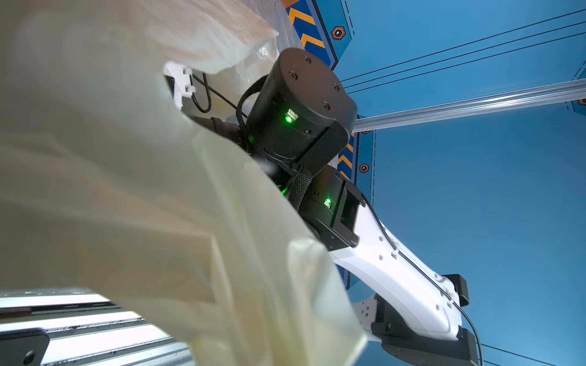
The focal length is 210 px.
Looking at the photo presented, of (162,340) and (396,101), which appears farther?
(396,101)

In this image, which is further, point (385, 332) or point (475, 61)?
point (475, 61)

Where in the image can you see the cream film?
(127,158)

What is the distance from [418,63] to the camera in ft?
2.33

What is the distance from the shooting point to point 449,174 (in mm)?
784

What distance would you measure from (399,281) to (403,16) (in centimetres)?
69.5

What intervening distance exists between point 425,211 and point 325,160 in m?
0.86

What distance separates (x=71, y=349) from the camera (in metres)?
0.22

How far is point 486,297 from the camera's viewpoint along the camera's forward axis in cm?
62.8

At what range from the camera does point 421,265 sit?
246 mm

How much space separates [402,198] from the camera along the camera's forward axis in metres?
0.84

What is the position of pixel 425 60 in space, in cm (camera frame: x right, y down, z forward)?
(47.4, -37.8, 69.4)

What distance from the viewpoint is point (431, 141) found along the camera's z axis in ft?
2.81

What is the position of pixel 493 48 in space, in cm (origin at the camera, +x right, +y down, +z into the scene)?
(63.1, -37.3, 62.2)

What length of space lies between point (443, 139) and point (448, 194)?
217mm

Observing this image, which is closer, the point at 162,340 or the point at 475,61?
the point at 162,340

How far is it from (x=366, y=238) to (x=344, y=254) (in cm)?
3.0

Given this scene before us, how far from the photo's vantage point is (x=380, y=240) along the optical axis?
216 mm
